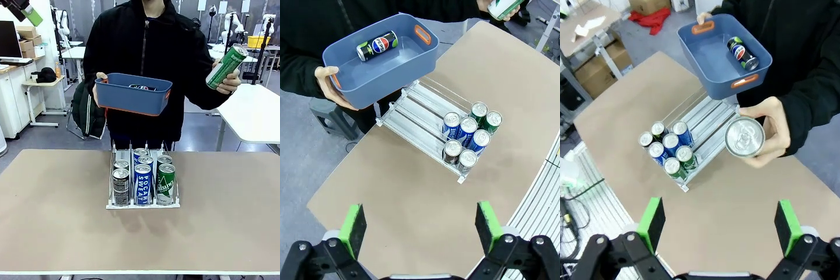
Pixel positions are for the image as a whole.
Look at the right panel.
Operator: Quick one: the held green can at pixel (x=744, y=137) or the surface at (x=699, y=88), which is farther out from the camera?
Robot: the surface at (x=699, y=88)
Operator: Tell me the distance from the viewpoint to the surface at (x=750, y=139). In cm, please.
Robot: around 32.7 cm
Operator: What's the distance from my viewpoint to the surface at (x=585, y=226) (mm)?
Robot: around 856 mm
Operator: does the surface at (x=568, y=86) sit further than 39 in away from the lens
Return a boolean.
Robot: true
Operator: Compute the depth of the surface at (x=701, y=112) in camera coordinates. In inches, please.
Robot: around 33.5 in
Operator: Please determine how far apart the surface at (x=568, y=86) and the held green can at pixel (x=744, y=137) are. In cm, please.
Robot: around 235.2 cm
